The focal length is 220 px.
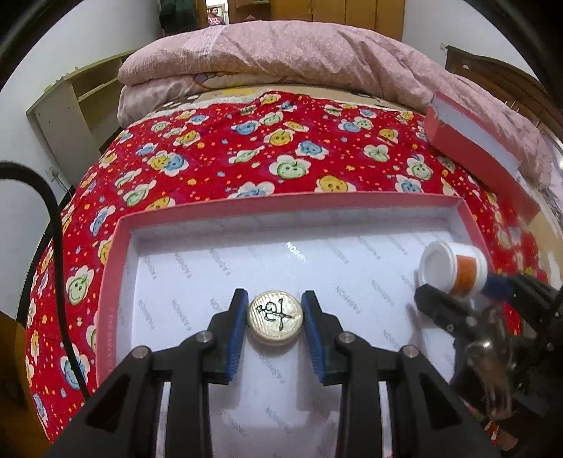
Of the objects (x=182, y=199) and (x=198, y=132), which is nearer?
(x=182, y=199)

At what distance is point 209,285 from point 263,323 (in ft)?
0.151

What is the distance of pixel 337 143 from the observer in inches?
9.69

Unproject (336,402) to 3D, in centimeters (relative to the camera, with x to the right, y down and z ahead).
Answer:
(3.8, 9.6, 9.8)

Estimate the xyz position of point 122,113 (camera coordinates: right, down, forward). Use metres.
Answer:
(-0.458, -0.387, 0.454)

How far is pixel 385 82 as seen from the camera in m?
0.414

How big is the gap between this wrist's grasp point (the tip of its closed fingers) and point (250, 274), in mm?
20

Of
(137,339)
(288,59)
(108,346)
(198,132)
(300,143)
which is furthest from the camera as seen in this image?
(288,59)

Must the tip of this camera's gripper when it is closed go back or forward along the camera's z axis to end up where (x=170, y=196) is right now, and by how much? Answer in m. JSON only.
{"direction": "forward", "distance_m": 0.052}

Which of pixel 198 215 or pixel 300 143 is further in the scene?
pixel 300 143

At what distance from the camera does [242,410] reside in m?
0.096

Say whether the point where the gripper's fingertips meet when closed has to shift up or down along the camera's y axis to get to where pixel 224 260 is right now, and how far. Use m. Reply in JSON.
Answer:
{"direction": "up", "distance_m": 0.021}

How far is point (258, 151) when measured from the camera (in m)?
0.214

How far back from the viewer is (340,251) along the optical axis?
0.477 feet

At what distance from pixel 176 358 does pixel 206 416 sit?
0.082 ft

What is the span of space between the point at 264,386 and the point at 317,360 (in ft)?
0.168

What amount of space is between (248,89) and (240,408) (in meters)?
0.580

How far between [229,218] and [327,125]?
9.29 inches

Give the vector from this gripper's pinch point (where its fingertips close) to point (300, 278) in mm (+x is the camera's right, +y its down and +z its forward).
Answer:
(18, -10, 6)

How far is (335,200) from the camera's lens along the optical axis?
5.21 inches

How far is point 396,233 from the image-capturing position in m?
0.153

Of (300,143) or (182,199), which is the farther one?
(300,143)

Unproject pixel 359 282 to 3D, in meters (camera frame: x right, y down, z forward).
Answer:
(0.059, 0.028, 0.135)

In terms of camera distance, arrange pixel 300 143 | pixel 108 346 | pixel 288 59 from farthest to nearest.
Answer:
1. pixel 288 59
2. pixel 300 143
3. pixel 108 346

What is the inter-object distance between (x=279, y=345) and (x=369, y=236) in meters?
0.101

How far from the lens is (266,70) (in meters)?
0.419

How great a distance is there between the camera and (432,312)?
10.0 centimetres
